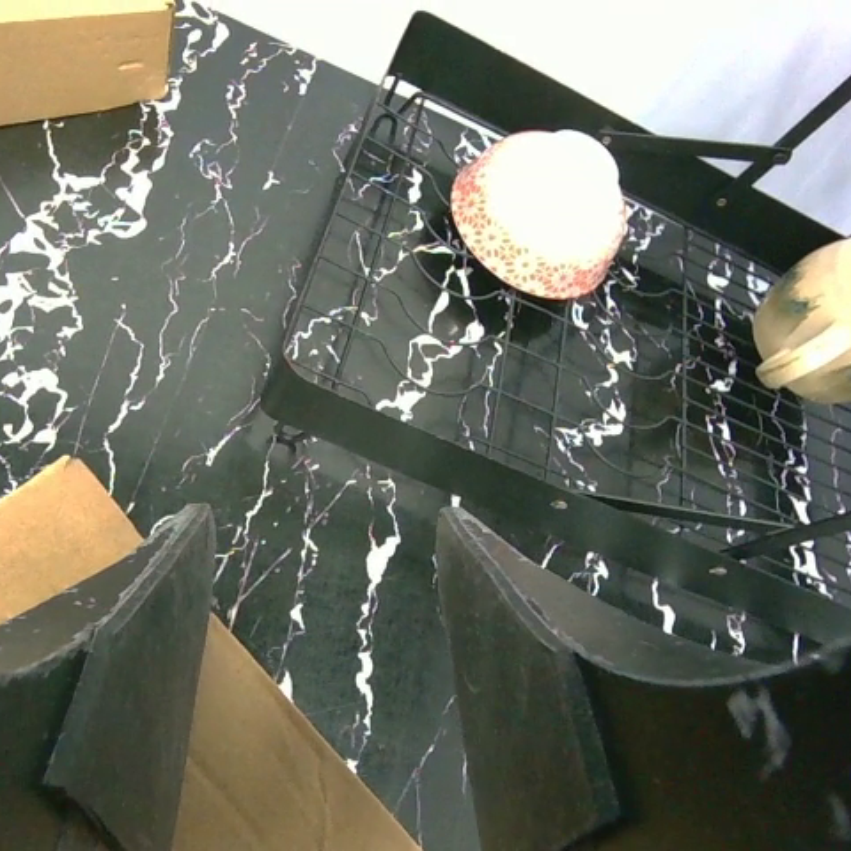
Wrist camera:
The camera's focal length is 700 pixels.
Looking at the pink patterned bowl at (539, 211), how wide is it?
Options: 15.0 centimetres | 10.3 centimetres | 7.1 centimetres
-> 10.3 centimetres
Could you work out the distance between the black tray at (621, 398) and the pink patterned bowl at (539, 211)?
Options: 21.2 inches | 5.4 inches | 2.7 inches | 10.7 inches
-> 5.4 inches
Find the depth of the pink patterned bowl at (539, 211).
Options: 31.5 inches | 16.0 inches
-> 16.0 inches
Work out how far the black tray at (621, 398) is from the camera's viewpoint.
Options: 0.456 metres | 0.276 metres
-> 0.456 metres
